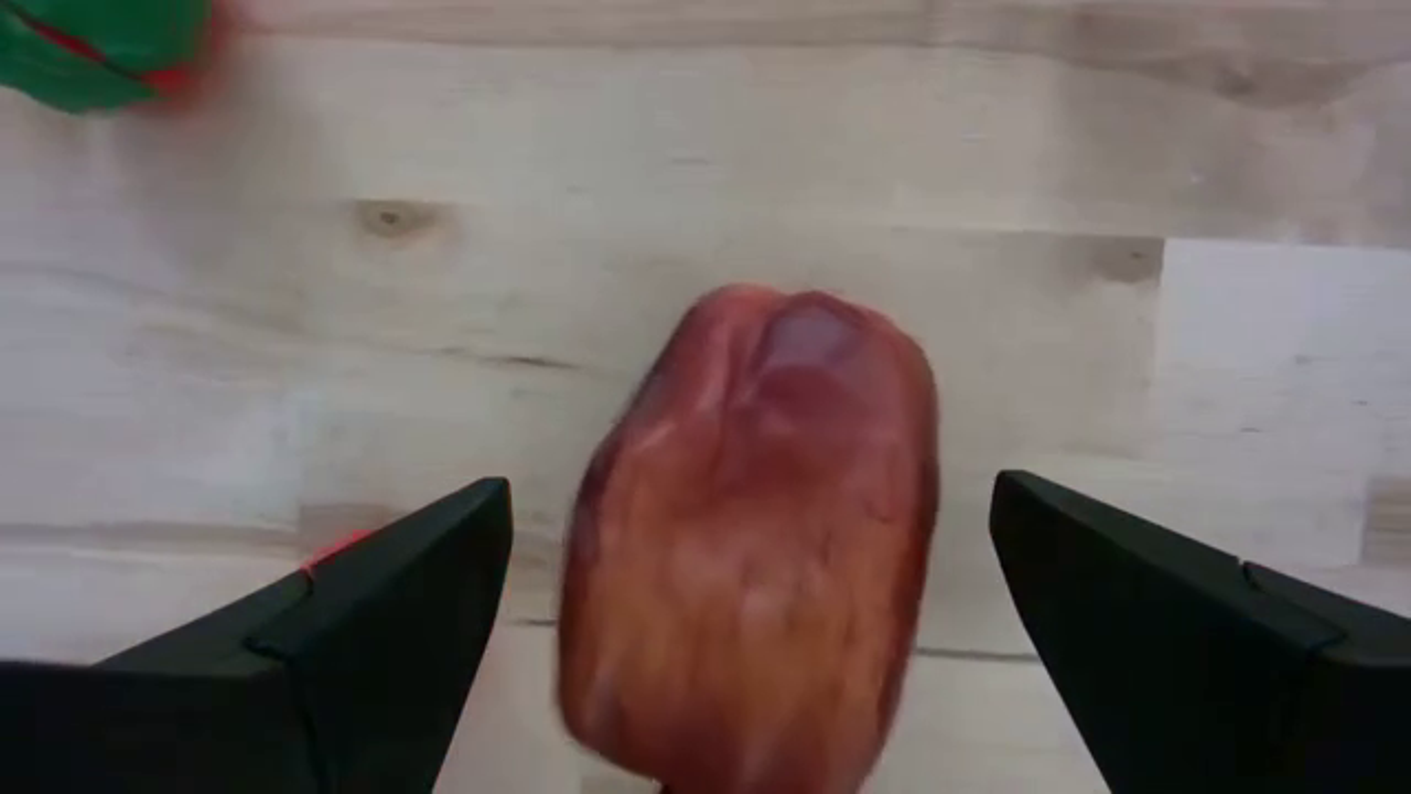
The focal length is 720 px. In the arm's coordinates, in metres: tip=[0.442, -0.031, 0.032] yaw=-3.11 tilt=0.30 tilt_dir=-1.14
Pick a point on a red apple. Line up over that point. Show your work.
Red apple: at (752, 541)
Spot straight below the gripper: (771, 516)
Error right in the picture ≈ -0.002 m
Error up in the picture ≈ 0.000 m
Picture right, in the arm's axes = (cos(yaw), sin(yaw)) = (cos(-3.11), sin(-3.11)) = (-1.000, -0.032)
Picture up, in the arm's axes = (-sin(yaw), cos(yaw)) = (0.032, -1.000)
Move = error right · picture right + error up · picture up = -0.002 · (-1.000, -0.032) + 0.000 · (0.032, -1.000) = (0.002, 0.000) m
Goal = tip + move = (0.442, -0.031) + (0.002, 0.000) = (0.444, -0.031) m
Length of the move = √(0.002² + 0.000²) = 0.002 m
Lined up already (within 0.02 m)? 0.002 < 0.02, so yes
